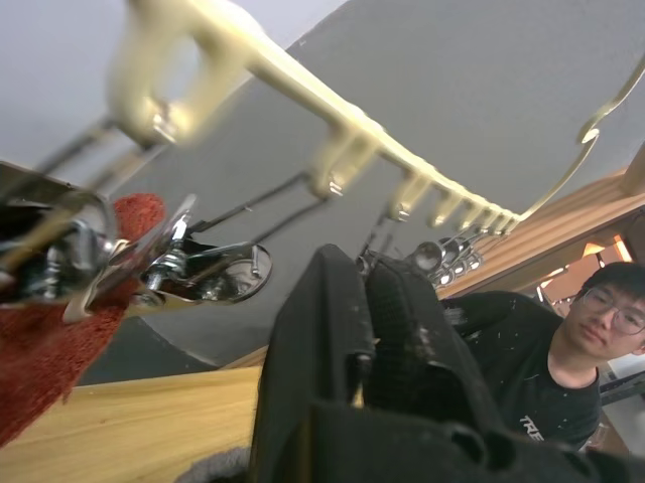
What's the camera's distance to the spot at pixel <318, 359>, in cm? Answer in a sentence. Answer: Relative to the camera, the spot at pixel <318, 359> sits at a depth of 6.5 cm.
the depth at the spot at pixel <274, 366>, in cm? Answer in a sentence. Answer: The range from the camera to the spot at pixel <274, 366> is 6.9 cm.
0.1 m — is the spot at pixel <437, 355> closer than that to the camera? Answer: yes
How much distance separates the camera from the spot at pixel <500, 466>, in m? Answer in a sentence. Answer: In camera coordinates, the spot at pixel <500, 466> has a depth of 0.050 m.
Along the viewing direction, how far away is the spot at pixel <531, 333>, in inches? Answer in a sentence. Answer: In camera coordinates, the spot at pixel <531, 333> has a depth of 34.1 in.
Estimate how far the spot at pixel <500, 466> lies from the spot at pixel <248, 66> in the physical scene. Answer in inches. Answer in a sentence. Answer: The spot at pixel <500, 466> lies at a distance from the spot at pixel <248, 66> of about 4.1 in.
